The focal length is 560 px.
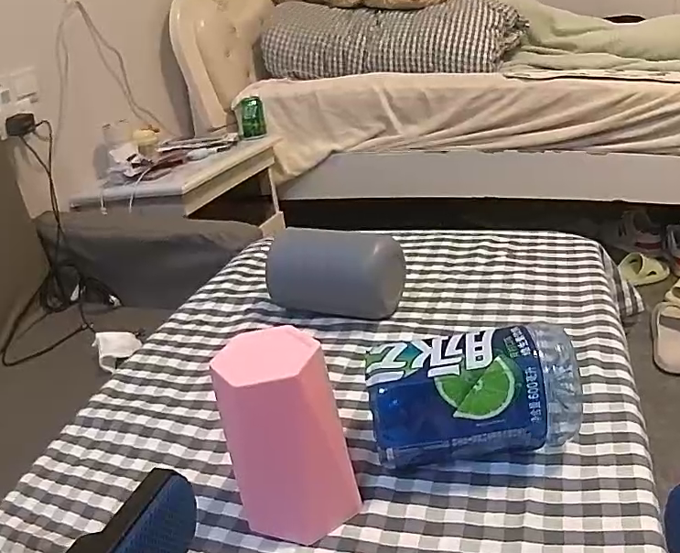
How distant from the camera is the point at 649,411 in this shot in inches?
39.49

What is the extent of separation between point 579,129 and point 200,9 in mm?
1227

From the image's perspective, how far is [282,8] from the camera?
6.156 feet

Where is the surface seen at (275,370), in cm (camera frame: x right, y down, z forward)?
(-2.9, 4.1, 24.5)

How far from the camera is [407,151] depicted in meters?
1.548

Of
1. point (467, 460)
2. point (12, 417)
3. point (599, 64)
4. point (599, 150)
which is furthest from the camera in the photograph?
point (599, 64)

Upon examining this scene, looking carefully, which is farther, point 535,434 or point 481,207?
point 481,207

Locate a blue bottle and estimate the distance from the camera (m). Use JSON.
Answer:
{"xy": [476, 399], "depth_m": 0.271}

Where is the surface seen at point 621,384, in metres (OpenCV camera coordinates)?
(0.184, 0.070, 0.333)

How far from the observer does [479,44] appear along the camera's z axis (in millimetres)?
1540

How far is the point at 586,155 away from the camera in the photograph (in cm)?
137.1

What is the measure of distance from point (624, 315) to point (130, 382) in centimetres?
51.8

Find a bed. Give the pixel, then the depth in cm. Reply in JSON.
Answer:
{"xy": [572, 120], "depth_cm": 136.9}

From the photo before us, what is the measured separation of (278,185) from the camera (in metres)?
1.721

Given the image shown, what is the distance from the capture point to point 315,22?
177.9cm

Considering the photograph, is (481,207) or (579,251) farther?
(481,207)

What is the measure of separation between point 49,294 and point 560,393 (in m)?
1.105

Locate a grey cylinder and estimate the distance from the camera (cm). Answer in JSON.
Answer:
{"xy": [336, 273], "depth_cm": 44.8}

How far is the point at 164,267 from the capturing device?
101.0 centimetres

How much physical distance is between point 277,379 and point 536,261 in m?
0.369
